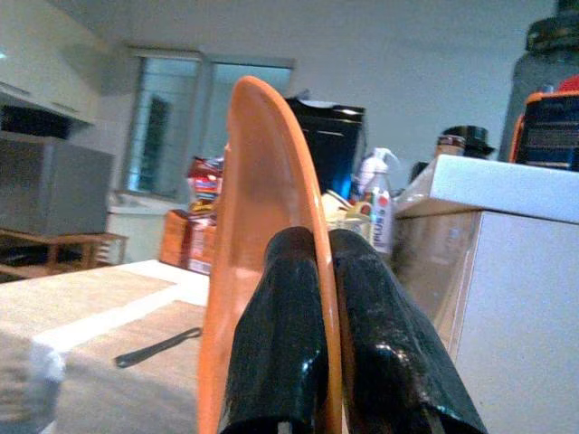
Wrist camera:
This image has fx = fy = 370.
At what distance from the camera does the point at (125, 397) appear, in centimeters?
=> 32.8 centimeters
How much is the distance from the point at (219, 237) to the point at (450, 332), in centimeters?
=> 20.3 centimeters
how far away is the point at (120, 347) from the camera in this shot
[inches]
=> 14.8 inches
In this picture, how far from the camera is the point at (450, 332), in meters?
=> 0.287 meters
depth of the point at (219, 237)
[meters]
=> 0.207 meters
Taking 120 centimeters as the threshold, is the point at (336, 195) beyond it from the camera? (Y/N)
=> N
